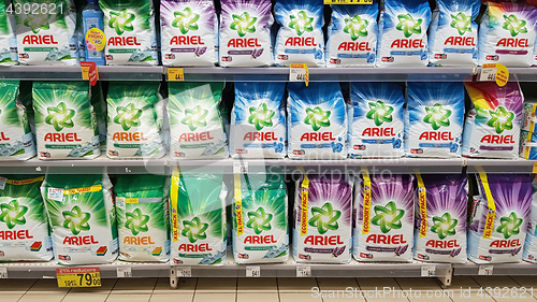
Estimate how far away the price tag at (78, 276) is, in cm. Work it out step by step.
Edge pixels: (56, 277), (100, 276)
Physical span ≈ 26.5 cm
Apparent span = √((100 - 56)² + (277 - 276)²) = 44 px
Focal length ≈ 380 px
Depth = focal length · physical span / apparent span = 380 · 26.5 / 44 = 228.9 cm
